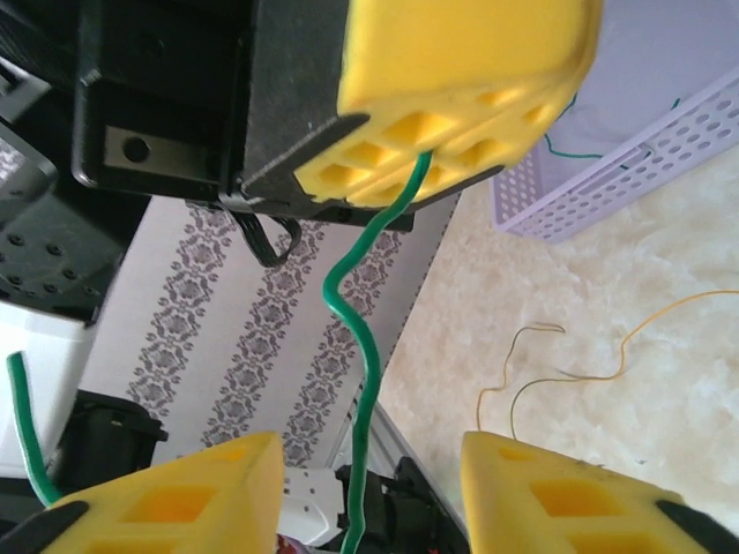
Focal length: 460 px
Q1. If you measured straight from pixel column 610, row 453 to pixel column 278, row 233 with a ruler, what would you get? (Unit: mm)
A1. About 528 mm.

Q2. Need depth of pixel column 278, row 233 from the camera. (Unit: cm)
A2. About 71.3 cm.

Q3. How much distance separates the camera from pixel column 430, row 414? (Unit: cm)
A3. About 62.1 cm.

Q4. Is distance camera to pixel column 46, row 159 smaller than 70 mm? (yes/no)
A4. No.

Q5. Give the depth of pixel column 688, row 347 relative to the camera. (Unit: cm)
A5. About 35.2 cm.

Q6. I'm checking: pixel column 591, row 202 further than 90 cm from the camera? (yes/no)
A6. No.

